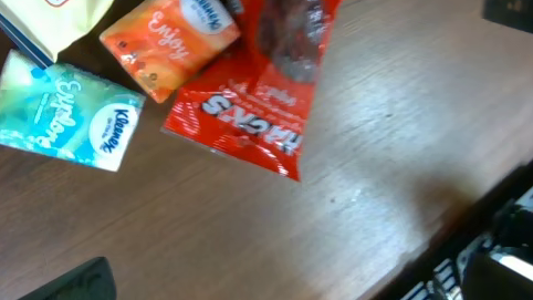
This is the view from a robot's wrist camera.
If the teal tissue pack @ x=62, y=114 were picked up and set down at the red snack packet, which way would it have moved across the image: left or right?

Right

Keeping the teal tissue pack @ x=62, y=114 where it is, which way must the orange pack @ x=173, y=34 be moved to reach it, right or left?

Left

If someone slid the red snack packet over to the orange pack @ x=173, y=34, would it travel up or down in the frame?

Up

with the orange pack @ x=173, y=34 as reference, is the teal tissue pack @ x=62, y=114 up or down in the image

Down

